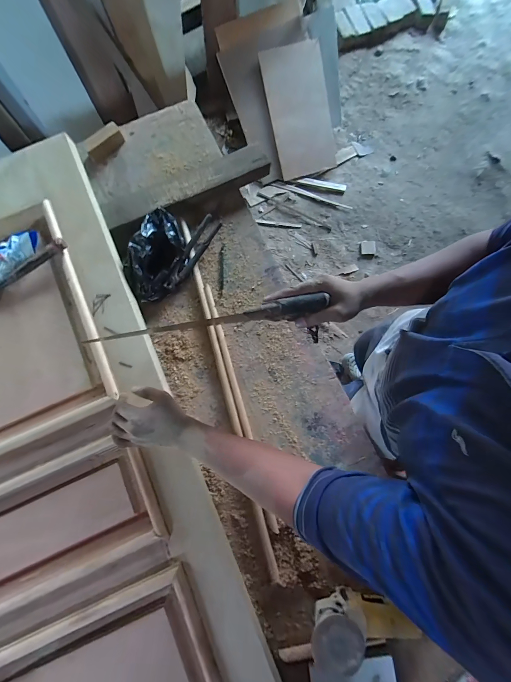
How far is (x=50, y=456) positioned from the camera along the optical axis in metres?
0.549

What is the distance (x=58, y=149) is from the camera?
26.42 inches

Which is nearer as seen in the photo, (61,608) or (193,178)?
(61,608)

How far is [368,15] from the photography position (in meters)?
1.798

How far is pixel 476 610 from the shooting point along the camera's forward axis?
0.181m

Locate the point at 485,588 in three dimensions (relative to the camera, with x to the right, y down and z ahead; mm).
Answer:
(156, 168, 182)

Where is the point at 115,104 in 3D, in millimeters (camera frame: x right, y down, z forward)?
(-698, -1183, 1340)

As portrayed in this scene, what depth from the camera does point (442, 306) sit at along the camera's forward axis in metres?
0.359

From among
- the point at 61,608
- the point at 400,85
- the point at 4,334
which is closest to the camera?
the point at 61,608

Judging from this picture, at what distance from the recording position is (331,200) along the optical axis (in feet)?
5.486

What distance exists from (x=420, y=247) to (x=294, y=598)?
1794 millimetres

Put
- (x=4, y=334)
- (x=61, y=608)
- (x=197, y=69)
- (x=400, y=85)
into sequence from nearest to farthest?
(x=61, y=608), (x=4, y=334), (x=197, y=69), (x=400, y=85)

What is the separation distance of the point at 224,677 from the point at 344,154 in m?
2.283

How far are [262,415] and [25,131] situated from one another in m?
1.785

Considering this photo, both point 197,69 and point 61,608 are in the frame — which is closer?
point 61,608

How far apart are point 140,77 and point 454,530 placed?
193.2cm

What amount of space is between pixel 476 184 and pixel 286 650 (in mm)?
2424

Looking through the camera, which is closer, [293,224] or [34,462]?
[34,462]

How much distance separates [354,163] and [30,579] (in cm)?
227.2

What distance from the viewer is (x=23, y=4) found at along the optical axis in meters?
1.054

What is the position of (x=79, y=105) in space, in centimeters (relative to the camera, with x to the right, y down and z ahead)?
(-85.4, -114.7, 130.5)

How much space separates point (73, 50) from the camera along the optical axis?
116.6 cm

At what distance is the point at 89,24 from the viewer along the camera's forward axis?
43.66 inches
